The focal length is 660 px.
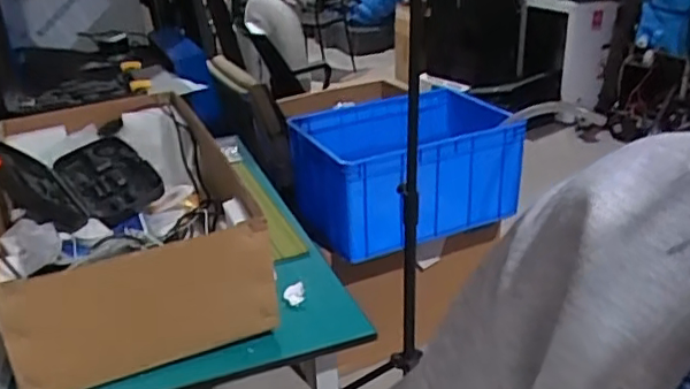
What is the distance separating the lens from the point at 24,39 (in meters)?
1.857

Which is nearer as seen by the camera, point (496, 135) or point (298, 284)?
point (298, 284)

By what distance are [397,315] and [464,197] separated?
392 mm

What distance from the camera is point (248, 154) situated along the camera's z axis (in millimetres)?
1664

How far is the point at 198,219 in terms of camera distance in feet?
3.795

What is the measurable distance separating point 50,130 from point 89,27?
2.272ft

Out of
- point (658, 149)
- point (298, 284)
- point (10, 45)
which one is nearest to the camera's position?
point (658, 149)

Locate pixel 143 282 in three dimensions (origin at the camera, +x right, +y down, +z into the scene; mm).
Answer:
(-278, 121, 905)

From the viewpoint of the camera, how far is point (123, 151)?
4.136ft

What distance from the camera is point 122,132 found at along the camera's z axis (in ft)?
4.332

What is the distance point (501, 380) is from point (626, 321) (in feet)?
0.245

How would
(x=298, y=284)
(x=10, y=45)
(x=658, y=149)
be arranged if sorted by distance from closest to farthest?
1. (x=658, y=149)
2. (x=298, y=284)
3. (x=10, y=45)

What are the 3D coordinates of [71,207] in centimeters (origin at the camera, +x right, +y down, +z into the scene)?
(-46.5, 2.3, 112.0)

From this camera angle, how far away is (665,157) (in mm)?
256

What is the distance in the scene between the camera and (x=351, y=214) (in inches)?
67.76

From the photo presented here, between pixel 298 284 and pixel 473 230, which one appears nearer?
pixel 298 284

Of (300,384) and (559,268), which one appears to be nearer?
(559,268)

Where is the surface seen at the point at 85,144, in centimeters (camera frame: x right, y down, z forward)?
(-50.3, -9.7, 127.5)

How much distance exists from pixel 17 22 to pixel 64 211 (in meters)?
1.012

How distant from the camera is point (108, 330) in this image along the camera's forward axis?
3.046 ft

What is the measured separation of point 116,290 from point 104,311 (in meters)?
0.041

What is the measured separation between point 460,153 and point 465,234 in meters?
0.317

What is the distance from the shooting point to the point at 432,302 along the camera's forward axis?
1.951m
